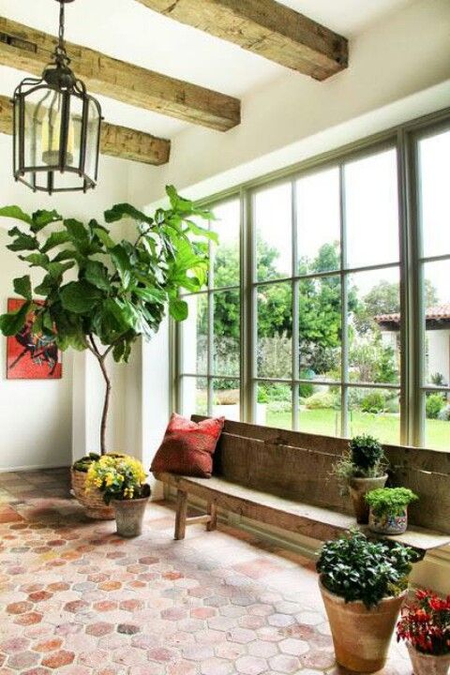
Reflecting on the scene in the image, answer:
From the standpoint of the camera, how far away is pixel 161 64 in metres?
3.64

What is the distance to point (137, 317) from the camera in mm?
4176

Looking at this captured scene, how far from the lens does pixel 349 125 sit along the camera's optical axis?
10.9 feet

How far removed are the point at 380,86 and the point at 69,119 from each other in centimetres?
178

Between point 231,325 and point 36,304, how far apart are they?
1.55 m

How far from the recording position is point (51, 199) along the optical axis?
4.98m

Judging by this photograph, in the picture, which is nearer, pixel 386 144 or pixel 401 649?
pixel 401 649

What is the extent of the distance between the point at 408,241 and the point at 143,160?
8.68 ft

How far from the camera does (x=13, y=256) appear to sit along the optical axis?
6547mm

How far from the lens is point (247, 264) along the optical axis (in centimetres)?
434

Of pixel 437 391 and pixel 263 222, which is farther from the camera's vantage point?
pixel 263 222

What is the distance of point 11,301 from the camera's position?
21.4 ft

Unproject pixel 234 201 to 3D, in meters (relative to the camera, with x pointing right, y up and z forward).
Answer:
(0.08, 1.11, 4.59)

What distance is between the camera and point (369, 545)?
2361 millimetres

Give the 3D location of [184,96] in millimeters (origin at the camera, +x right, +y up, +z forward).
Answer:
(-276, 1634, 3832)

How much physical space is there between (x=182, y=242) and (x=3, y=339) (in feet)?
10.0

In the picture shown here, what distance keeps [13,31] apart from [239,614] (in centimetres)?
328

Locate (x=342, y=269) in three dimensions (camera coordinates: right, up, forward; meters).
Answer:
(0.74, 0.43, 3.58)

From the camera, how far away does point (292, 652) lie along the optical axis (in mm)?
2412

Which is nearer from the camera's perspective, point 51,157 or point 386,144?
point 51,157

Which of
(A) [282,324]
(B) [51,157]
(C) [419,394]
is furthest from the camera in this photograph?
(A) [282,324]

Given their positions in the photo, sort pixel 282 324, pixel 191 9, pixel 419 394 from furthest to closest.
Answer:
pixel 282 324 > pixel 419 394 > pixel 191 9

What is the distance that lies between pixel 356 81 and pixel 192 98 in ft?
3.90
